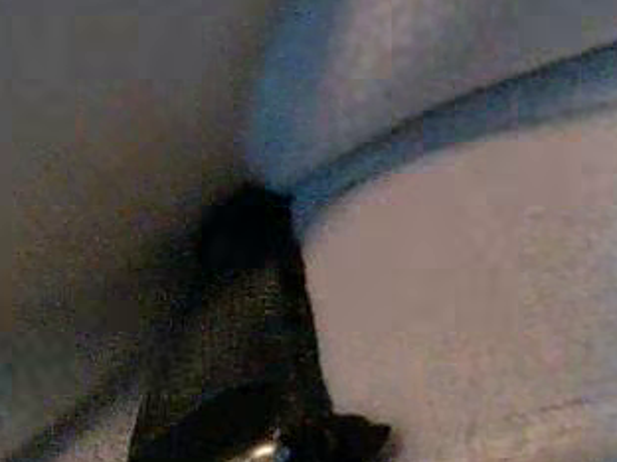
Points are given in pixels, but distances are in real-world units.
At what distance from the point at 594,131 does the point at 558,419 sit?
0.021 meters

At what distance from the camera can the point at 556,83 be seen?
0.196 feet

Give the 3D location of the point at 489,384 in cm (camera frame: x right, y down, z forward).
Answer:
(1.2, 1.0, 5.5)

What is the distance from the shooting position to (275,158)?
0.219 feet

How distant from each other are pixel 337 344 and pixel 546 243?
0.054 ft

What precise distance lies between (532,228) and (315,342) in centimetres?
1.8

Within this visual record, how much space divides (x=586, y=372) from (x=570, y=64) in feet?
0.074

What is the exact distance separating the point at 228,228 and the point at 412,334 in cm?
2.0

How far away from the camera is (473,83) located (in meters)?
0.060

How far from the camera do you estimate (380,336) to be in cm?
5.8

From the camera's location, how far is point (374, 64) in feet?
0.190

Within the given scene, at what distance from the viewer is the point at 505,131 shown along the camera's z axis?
61 millimetres

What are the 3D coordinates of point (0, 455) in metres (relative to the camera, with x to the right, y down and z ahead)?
(-0.032, 0.023, 0.082)

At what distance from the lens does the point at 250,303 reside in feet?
0.206

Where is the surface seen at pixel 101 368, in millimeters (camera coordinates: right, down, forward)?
(-22, 14, 83)

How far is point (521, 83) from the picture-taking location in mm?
60

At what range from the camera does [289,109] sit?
6.2 centimetres
